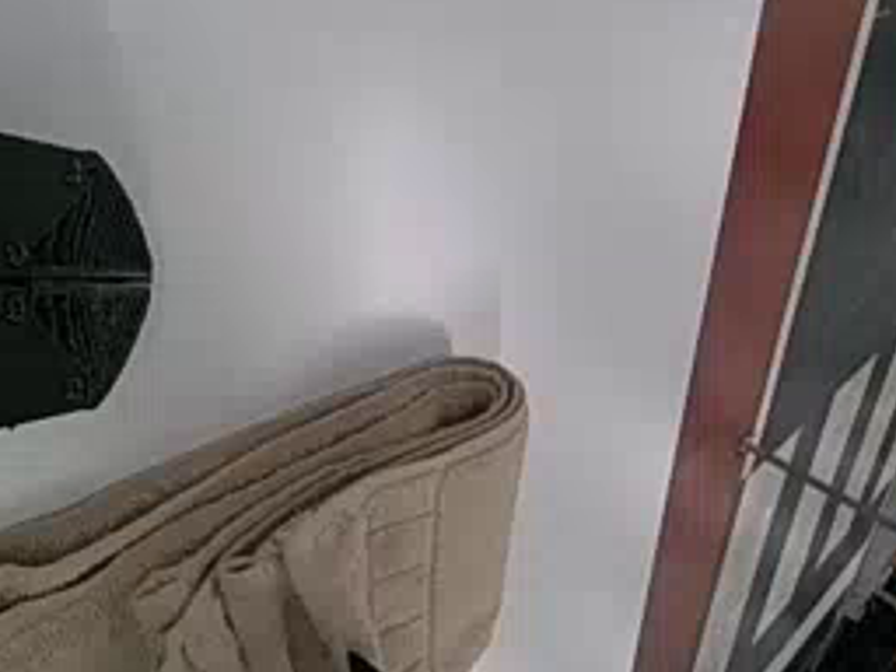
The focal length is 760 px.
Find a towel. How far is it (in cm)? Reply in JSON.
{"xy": [295, 551], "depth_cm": 26.0}
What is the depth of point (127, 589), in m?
0.247
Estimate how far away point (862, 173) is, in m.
3.130
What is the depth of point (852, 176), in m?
3.055
